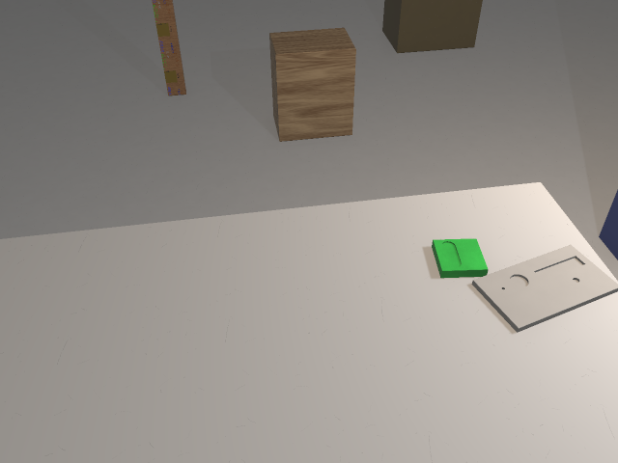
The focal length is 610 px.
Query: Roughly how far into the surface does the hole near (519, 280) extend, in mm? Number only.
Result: 5
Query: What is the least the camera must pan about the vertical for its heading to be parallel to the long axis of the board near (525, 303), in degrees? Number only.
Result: 66
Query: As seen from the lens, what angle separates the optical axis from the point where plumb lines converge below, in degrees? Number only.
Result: 50
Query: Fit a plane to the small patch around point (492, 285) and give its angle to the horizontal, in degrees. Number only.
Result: 0
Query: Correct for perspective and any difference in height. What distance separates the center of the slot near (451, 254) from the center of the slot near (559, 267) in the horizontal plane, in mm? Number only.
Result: 187
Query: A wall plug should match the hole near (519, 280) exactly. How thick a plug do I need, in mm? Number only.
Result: 31
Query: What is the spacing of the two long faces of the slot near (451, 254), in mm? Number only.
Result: 25
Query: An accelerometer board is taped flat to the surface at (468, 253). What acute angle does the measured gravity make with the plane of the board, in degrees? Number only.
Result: 90
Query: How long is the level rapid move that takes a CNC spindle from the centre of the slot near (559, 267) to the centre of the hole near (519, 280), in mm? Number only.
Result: 85
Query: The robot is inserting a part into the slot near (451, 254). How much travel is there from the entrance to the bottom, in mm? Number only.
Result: 3
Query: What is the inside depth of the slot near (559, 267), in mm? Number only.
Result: 5
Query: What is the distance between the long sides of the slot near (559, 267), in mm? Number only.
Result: 24
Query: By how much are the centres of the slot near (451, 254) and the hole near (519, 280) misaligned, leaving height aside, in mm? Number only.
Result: 122
